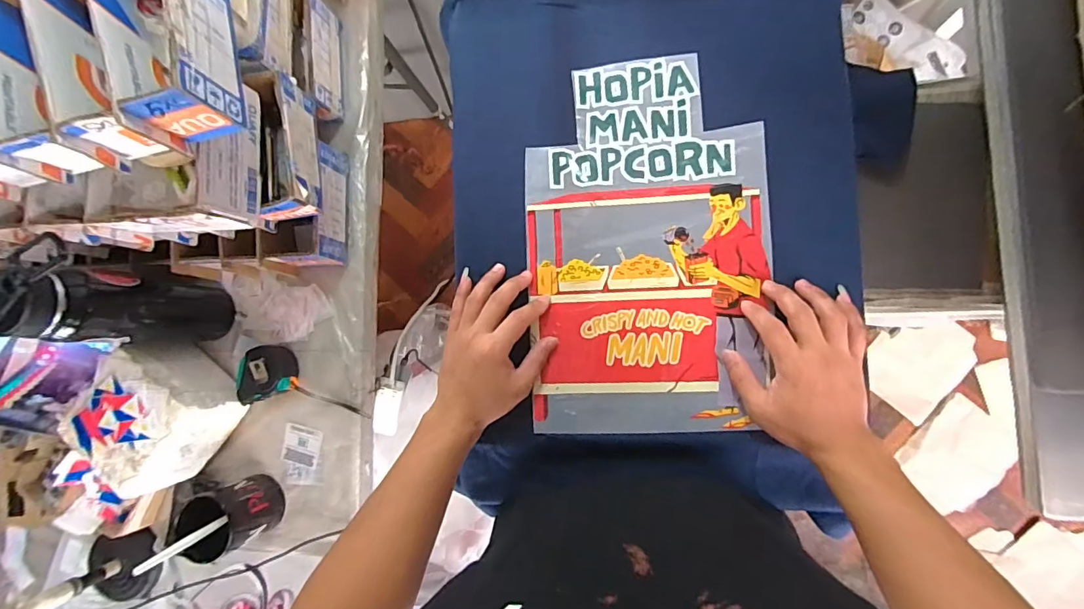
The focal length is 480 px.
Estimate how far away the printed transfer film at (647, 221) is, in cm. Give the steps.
Edges: (642, 58), (654, 434)
Physical size: about 39.4 cm
Size in pixels = sqrt((654 - 642)^2 + (434 - 58)^2) = 376 px
Depth = focal length * physical size / size in pixels = 480 * 39.4 / 376 = 50.3 cm
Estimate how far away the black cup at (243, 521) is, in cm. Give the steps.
Edges: (171, 541), (279, 483)
Physical size: about 16.5 cm
Size in pixels = sqrt((279 - 171)^2 + (541 - 483)^2) = 123 px
Depth = focal length * physical size / size in pixels = 480 * 16.5 / 123 = 64.4 cm
